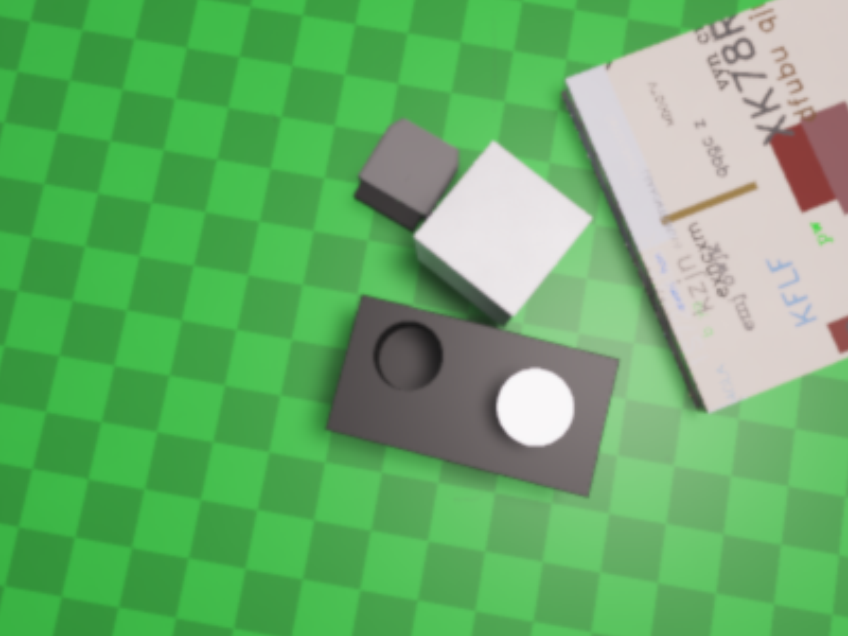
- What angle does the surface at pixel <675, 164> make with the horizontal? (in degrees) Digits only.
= 0
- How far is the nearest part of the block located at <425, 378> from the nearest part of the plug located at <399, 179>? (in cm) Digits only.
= 3.4
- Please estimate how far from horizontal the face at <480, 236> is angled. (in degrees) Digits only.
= 0
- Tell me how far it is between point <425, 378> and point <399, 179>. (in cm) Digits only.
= 8.3
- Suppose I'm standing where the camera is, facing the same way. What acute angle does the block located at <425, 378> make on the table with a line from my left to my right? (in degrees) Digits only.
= 14
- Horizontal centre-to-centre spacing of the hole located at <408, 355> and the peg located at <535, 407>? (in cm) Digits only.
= 4.8
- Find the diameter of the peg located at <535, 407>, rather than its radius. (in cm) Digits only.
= 2.5
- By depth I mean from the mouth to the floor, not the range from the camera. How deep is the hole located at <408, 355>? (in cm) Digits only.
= 2.7
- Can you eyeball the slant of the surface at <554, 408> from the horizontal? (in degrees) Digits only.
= 0
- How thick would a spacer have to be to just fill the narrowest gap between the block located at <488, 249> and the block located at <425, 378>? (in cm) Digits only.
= 0.5
